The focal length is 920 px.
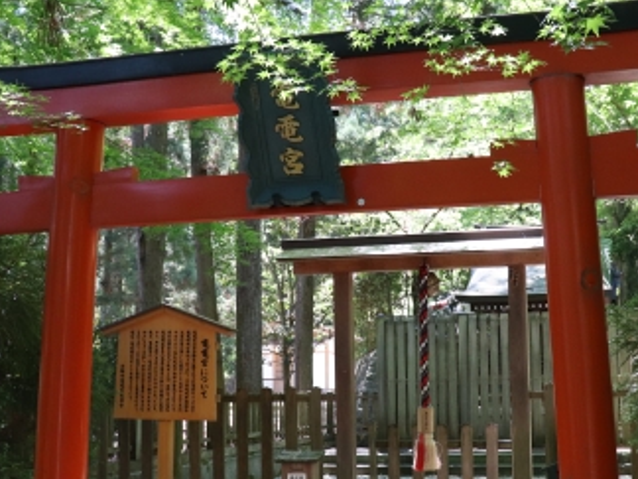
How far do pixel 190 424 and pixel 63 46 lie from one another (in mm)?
3487

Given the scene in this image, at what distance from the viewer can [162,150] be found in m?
14.8

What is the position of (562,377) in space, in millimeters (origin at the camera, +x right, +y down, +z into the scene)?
(1350, 765, 4987)

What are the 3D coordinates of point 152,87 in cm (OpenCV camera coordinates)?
(-107, -98, 607)

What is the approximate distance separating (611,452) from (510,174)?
167 centimetres

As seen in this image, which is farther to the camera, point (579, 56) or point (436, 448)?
point (436, 448)

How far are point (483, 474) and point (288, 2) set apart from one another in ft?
23.6

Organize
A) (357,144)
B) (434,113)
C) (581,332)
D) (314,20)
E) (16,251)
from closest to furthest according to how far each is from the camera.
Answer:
1. (581,332)
2. (16,251)
3. (314,20)
4. (434,113)
5. (357,144)

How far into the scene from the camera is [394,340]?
1558cm

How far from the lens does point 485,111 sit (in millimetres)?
12982

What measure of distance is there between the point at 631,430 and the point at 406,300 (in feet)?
56.4

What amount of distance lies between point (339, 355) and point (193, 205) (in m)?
2.51

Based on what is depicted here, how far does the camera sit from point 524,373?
24.9 ft

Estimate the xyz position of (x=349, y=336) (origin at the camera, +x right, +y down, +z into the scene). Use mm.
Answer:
(272, 856, 8088)

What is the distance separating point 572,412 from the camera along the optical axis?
16.2ft

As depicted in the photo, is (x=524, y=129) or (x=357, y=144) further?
(x=357, y=144)

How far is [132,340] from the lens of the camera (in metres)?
7.99

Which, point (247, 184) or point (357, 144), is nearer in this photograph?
point (247, 184)

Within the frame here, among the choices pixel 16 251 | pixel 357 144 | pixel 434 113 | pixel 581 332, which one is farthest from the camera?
pixel 357 144

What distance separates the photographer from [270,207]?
576 centimetres

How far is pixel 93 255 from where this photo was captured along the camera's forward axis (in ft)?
20.7

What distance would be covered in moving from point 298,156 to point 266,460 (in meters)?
3.51

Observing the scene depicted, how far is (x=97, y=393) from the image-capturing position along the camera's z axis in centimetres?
809
